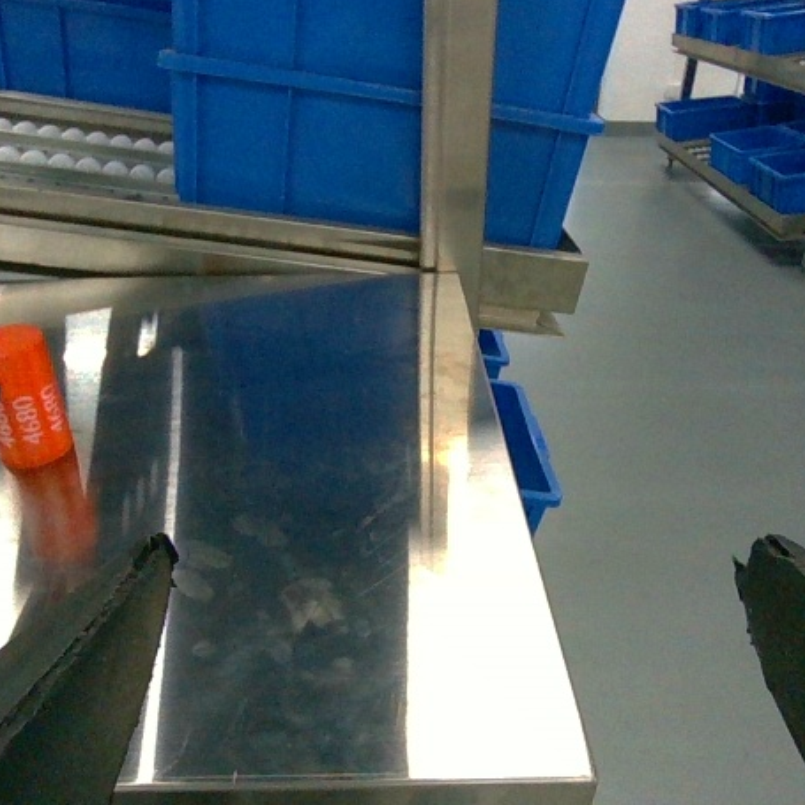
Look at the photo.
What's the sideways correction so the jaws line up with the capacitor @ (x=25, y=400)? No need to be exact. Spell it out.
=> Left nine inches
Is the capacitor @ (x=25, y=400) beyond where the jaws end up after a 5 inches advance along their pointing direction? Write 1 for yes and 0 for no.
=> 1
